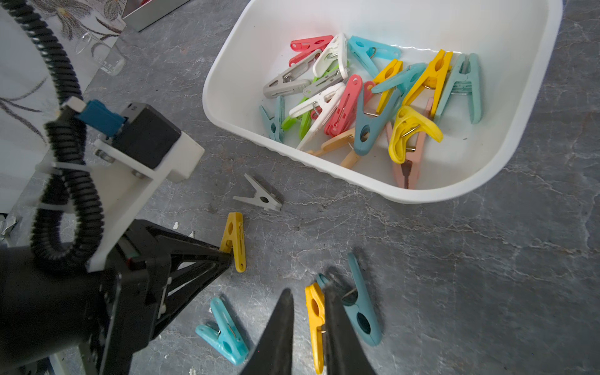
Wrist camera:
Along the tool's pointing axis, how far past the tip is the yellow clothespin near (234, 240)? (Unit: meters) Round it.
0.10m.

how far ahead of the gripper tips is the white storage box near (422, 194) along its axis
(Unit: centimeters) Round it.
4cm.

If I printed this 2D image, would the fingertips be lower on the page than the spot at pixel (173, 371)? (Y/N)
N.

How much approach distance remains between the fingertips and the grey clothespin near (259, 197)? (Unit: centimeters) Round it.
12cm.

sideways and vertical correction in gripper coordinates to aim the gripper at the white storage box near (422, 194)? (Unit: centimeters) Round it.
Right: 6cm, up: 3cm.

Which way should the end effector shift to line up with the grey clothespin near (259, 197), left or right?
Left.

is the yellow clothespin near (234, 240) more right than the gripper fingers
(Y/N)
N.

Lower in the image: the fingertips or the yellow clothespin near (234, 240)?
The fingertips.

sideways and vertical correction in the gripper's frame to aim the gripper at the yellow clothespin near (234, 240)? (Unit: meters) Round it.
Left: 0.07m, down: 0.05m.

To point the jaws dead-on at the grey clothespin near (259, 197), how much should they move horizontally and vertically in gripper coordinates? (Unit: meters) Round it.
Left: 0.05m, down: 0.02m.

